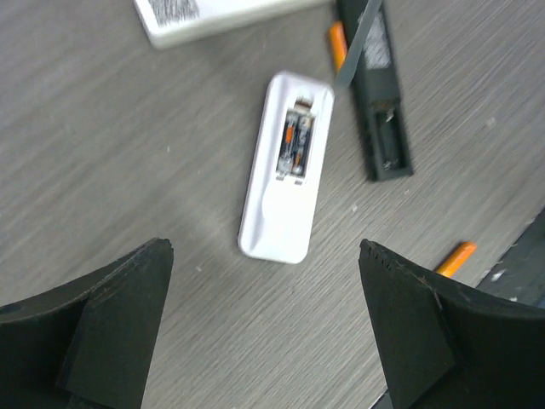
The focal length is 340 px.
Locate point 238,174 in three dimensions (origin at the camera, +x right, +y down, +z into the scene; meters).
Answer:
(-0.025, -0.023, 0.241)

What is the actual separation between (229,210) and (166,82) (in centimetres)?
9.9

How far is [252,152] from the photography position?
0.244 meters

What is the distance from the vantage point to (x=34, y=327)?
0.062 m

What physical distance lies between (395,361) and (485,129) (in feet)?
0.889

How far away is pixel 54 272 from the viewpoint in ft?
0.688

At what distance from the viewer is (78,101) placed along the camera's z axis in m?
0.216

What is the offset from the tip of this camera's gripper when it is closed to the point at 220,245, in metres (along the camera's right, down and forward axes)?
(-0.034, 0.010, 0.087)

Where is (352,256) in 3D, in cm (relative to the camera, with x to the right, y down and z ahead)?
(6.2, 3.9, 26.1)

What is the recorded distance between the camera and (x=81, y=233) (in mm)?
214

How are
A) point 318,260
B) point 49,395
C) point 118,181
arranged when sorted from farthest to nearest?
point 318,260 → point 118,181 → point 49,395

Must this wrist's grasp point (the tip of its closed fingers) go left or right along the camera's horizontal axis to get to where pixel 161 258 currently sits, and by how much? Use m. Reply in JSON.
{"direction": "left", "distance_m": 0.042}

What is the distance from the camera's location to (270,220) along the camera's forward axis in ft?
0.762

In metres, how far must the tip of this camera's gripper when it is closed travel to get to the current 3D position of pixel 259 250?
0.083

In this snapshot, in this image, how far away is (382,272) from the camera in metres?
0.119

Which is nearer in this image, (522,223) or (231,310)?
(231,310)

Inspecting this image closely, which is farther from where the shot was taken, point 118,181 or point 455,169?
point 455,169

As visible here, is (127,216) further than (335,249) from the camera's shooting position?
No

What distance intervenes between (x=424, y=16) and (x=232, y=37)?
17.2 cm

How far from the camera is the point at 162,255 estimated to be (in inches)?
5.33

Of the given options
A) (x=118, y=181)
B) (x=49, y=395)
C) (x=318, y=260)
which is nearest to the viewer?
(x=49, y=395)

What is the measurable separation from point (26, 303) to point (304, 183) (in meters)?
0.181

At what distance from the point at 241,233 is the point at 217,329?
0.069m

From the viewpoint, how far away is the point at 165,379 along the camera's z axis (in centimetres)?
22.4

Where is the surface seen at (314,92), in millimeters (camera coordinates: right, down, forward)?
(30, -82, 241)

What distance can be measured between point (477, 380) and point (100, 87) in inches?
9.71

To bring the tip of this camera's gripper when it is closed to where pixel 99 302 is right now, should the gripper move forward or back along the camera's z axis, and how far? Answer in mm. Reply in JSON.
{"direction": "back", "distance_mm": 64}
